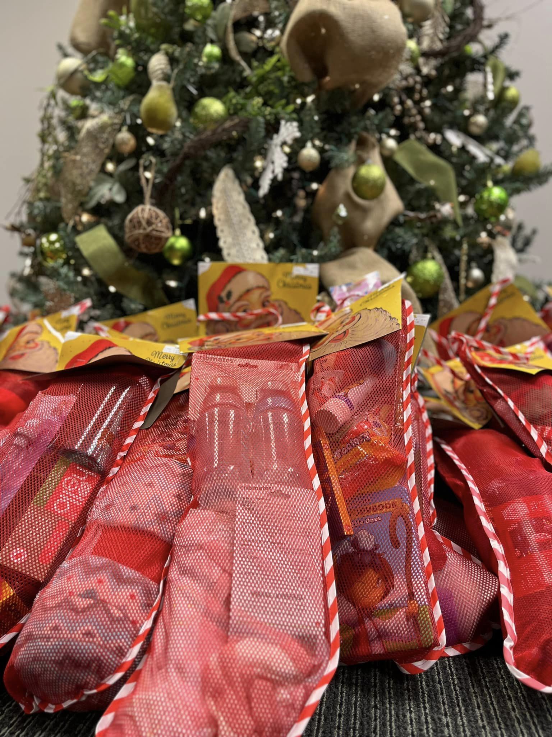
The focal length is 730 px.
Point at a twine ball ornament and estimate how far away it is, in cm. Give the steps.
Pixel: (147, 221)
Edge pixels: (142, 161), (147, 253)
Size in pixels = sqrt((147 - 142)^2 + (253 - 161)^2) = 92 px
Real size: about 15.9 cm
Distance = focal length * real size / size in pixels = 730 * 15.9 / 92 = 126.2 cm
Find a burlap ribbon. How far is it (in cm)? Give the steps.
Pixel: (358, 208)
Edge pixels: (360, 275), (363, 133)
Size in pixels = sqrt((363 - 360)^2 + (275 - 133)^2) = 142 px
Real size: about 26.6 cm
Distance = focal length * real size / size in pixels = 730 * 26.6 / 142 = 136.7 cm
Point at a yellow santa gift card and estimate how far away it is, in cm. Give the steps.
Pixel: (256, 293)
Edge pixels: (198, 298), (316, 289)
Size in pixels = sqrt((316 - 198)^2 + (298 - 289)^2) = 118 px
Real size: about 19.8 cm
Distance = focal length * real size / size in pixels = 730 * 19.8 / 118 = 122.5 cm
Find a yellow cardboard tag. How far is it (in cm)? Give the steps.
Pixel: (252, 338)
Edge pixels: (179, 345), (324, 330)
Size in pixels = sqrt((324 - 179)^2 + (345 - 330)^2) = 146 px
Real size: about 19.5 cm
Distance = focal length * real size / size in pixels = 730 * 19.5 / 146 = 97.5 cm
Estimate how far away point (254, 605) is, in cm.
69.0
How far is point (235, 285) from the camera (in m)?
1.234
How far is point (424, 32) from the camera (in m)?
1.560
